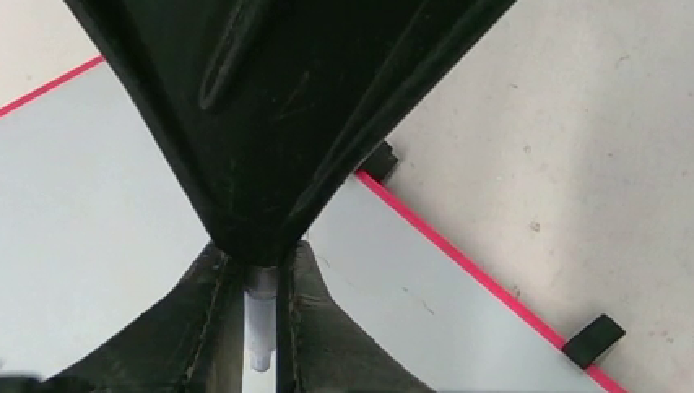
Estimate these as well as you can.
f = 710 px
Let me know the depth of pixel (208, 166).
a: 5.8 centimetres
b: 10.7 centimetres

b: 10.7 centimetres

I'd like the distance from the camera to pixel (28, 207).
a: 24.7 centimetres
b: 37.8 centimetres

b: 37.8 centimetres

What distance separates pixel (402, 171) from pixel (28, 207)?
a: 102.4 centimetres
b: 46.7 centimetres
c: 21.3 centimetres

c: 21.3 centimetres

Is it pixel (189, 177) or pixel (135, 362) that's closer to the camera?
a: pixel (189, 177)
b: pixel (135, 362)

b: pixel (135, 362)

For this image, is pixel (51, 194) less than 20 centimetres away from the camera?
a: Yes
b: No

b: No

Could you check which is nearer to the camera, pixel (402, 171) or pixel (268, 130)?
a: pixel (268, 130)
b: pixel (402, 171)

a: pixel (268, 130)

